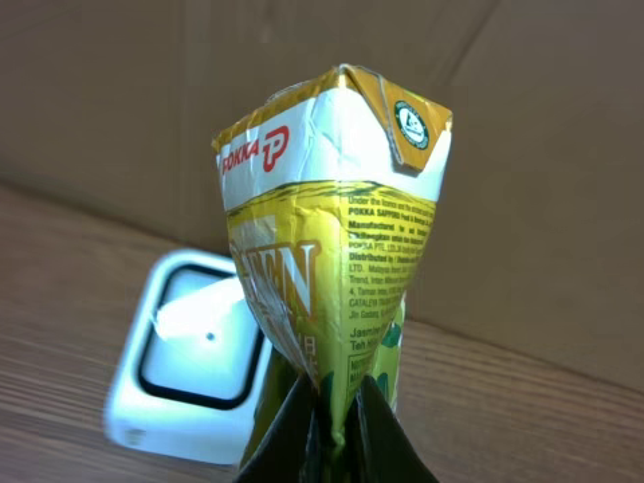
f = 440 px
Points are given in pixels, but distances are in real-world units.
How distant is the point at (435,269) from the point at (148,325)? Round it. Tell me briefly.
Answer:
approx 9 inches
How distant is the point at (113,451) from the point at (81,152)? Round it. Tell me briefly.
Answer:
approx 9 inches
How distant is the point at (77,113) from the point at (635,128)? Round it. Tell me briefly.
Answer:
approx 14 inches
